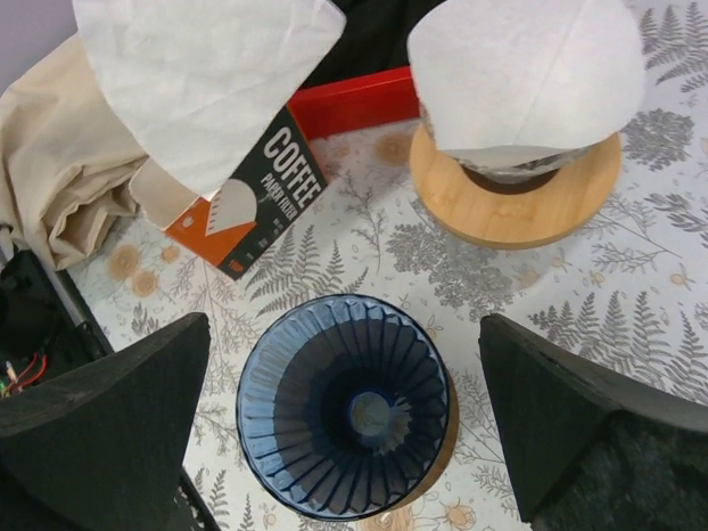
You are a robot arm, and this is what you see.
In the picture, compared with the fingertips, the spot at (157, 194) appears higher.
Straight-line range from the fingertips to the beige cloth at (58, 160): 44 cm.
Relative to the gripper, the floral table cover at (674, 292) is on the right.
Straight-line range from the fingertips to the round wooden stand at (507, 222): 16 cm.
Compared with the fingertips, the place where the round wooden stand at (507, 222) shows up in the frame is higher.
